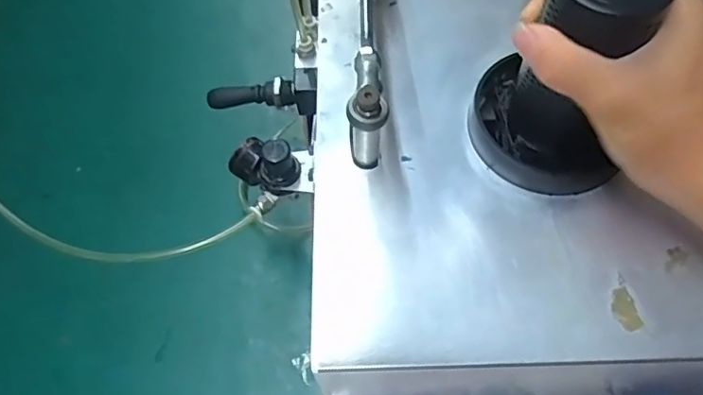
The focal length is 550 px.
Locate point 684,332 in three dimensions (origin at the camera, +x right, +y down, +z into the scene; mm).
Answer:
(176, 71, 290)

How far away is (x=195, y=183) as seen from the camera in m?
0.501

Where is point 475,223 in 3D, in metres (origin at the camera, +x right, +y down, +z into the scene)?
(0.074, 0.016, 0.328)

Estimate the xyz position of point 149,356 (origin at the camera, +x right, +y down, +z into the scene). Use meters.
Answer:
(-0.163, 0.128, 0.441)

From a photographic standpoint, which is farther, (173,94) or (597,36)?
(173,94)

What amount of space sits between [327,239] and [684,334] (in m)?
0.201

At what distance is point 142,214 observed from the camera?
0.466 metres

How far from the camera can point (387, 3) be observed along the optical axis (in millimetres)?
418

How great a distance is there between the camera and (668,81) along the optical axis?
261mm

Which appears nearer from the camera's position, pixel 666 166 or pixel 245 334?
pixel 666 166

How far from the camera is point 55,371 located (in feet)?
1.375

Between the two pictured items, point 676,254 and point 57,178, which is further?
point 57,178

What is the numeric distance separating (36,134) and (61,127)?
0.025m

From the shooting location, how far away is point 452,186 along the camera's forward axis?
340 millimetres

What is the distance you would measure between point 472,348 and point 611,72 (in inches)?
6.11

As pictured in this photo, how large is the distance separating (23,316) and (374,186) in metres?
0.306

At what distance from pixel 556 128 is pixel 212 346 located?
313mm

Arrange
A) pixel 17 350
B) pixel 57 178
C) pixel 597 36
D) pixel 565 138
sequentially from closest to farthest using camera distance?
pixel 597 36 < pixel 565 138 < pixel 17 350 < pixel 57 178

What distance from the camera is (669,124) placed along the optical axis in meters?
0.263

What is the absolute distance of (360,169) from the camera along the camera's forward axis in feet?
1.153

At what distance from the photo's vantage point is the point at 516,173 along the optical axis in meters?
0.339

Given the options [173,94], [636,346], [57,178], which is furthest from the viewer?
[173,94]

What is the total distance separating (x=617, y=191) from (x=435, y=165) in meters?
0.111
